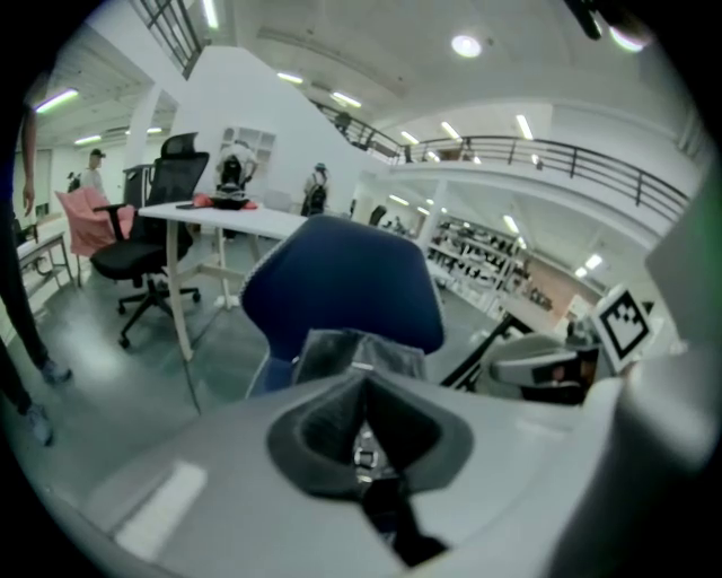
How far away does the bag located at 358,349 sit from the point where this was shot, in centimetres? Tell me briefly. The camera sees the bag located at 358,349 at a depth of 30 cm.
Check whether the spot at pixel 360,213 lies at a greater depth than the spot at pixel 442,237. No
